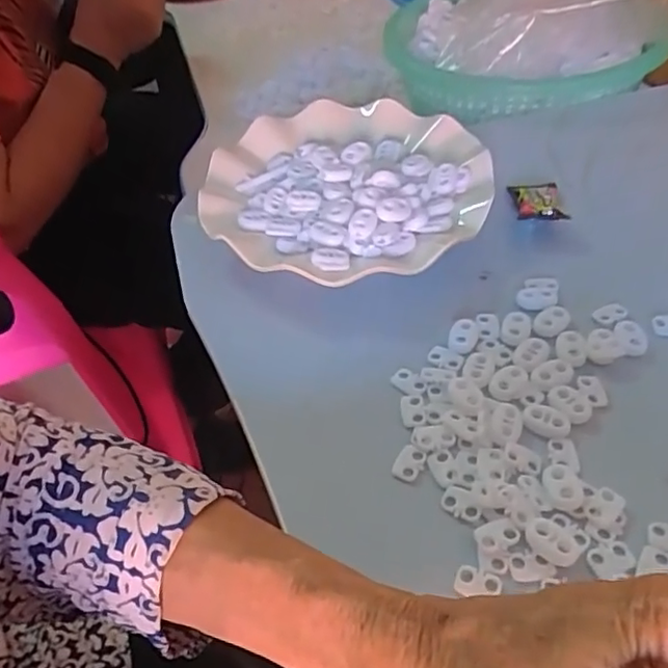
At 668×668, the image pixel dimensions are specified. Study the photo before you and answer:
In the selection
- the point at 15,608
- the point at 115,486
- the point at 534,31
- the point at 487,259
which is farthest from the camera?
the point at 534,31

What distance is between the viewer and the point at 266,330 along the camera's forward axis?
0.348 meters

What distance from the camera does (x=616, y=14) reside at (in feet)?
1.601

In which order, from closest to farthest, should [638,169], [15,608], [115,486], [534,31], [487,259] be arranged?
[115,486] → [15,608] → [487,259] → [638,169] → [534,31]

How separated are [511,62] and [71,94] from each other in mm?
492

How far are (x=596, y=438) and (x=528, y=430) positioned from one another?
3.2cm

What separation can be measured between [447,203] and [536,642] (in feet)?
0.932

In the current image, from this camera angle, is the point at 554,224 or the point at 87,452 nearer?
the point at 87,452

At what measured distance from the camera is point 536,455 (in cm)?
28.8

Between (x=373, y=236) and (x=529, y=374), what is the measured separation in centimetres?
11.6

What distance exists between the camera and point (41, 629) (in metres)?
0.354

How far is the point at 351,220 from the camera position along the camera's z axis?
0.376 meters

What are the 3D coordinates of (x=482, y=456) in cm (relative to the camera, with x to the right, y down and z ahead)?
(6.9, 5.7, 29.1)

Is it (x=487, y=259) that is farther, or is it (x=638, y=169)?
(x=638, y=169)

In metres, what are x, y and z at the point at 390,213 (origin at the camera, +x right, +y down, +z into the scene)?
(0.033, -0.071, 0.376)

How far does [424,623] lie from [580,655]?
44 millimetres

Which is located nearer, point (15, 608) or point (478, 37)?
point (15, 608)

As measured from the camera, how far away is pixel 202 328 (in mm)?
360

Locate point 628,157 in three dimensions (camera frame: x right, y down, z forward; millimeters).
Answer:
(200, -120, 440)

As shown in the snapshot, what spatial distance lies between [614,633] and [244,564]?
0.393 feet

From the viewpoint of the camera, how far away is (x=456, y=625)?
174 millimetres

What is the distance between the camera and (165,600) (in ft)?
0.775

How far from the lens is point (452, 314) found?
34.8 cm
